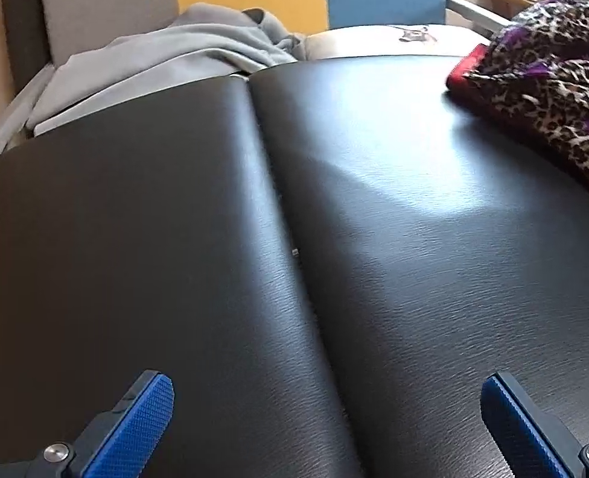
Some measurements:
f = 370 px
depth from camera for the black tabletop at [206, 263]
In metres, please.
The black tabletop at [206, 263] sits about 0.241 m away.
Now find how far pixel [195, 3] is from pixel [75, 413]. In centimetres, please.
I get 94.2 cm.
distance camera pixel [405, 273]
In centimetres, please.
It's roughly 22.1 cm from the lens.
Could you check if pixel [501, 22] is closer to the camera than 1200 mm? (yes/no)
Yes.
